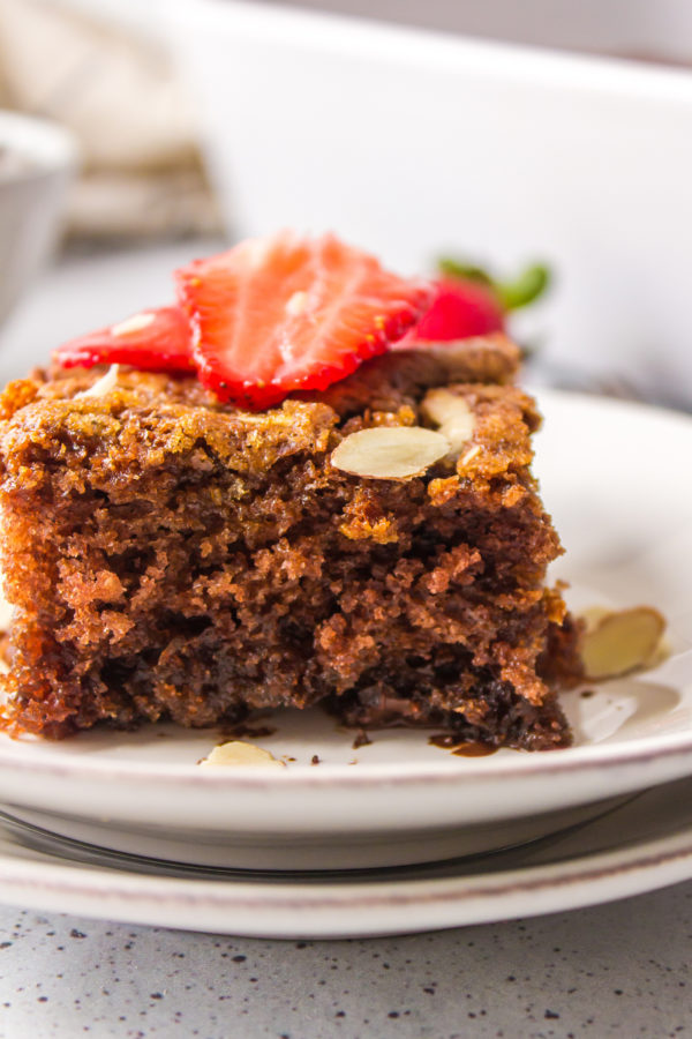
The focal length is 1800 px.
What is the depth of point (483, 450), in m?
0.244
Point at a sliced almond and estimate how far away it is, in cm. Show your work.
Location: (390, 451)
Edge pixels: (331, 457), (449, 447)
Size in pixels = sqrt((449 - 331)**2 + (457 - 447)**2) = 118 px
Real size ~ 1.6 cm
Distance from the camera = focal length * real size / size in pixels = 1800 * 1.6 / 118 = 24.4 cm
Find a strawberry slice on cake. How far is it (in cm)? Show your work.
Location: (291, 315)
Edge pixels: (194, 329), (431, 292)
Size in pixels = sqrt((431 - 194)**2 + (329 - 292)**2) = 240 px
Real size ~ 3.5 cm
Distance from the camera = focal length * real size / size in pixels = 1800 * 3.5 / 240 = 26.2 cm
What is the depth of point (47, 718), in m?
0.247
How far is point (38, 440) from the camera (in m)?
0.239
